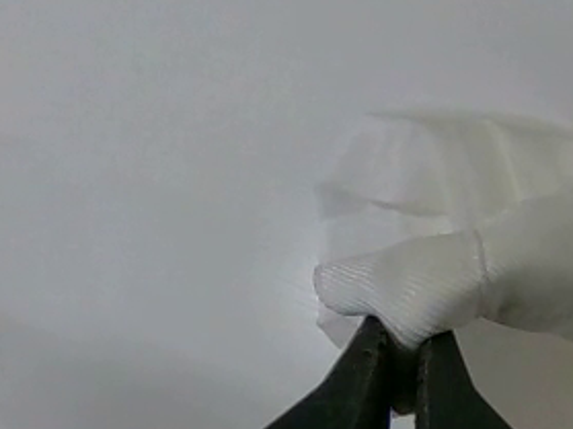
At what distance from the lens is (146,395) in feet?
1.89

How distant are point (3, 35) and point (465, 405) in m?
0.76

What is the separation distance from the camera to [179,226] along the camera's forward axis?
0.60 metres

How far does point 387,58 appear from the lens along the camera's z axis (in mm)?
545

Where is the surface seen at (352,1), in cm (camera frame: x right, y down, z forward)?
(4.7, -15.1, 57.5)

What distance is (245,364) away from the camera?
53.7 cm

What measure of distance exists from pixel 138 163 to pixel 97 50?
123mm

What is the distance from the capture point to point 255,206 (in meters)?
0.57

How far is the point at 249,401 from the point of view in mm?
527

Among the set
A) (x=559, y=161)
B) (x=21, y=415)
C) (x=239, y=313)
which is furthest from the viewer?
(x=21, y=415)

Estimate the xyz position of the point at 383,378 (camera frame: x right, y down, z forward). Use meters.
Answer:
(0.013, 0.022, 0.108)

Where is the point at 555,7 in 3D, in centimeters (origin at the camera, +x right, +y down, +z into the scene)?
(16.8, -13.1, 48.7)

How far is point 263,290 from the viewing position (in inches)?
21.31

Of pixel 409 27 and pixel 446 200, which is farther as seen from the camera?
pixel 409 27

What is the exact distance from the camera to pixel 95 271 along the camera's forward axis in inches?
24.95

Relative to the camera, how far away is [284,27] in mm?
602

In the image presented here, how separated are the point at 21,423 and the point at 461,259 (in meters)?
0.55

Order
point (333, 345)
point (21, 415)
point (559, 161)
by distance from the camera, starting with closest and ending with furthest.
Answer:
point (559, 161) < point (333, 345) < point (21, 415)

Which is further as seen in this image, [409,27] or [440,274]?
[409,27]

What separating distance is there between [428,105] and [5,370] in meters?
0.38

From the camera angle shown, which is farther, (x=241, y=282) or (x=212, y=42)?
(x=212, y=42)

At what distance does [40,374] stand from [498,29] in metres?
0.41

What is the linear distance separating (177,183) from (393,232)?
19.0 cm
